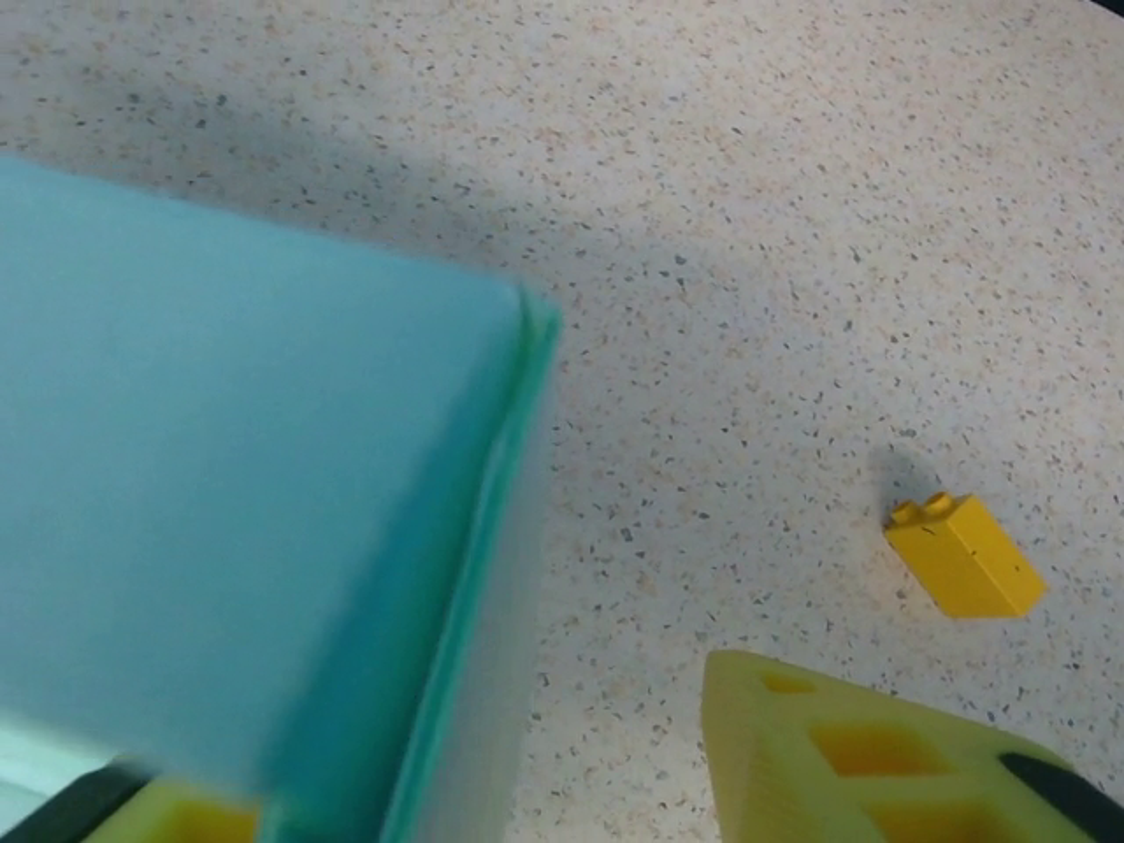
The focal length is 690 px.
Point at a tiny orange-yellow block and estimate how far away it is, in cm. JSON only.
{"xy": [954, 545], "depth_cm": 22.0}
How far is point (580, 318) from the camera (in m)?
0.242
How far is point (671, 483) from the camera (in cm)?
23.3
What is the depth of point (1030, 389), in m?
0.281
